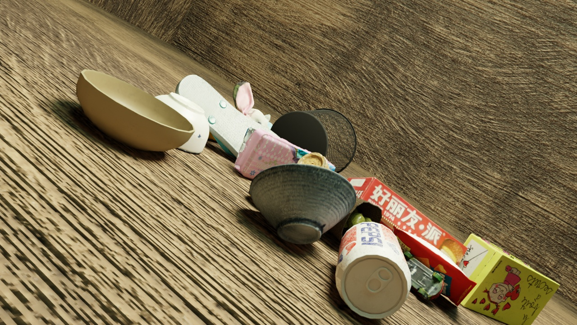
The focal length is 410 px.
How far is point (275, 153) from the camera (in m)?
0.741
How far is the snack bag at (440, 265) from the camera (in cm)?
68.7
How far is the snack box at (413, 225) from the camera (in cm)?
78.4
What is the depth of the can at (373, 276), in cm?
47.8
